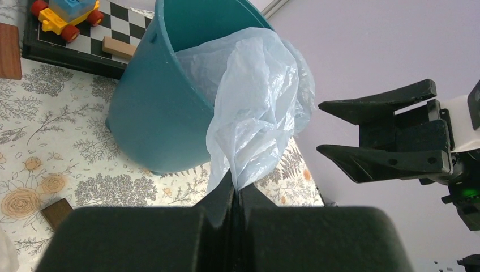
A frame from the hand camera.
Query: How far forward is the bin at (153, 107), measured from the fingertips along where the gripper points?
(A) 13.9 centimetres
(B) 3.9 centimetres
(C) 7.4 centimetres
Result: A
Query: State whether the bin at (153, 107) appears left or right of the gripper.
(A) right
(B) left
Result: B
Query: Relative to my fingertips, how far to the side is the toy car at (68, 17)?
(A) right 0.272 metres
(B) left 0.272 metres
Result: B
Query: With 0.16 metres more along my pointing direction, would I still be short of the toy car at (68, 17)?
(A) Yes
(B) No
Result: A
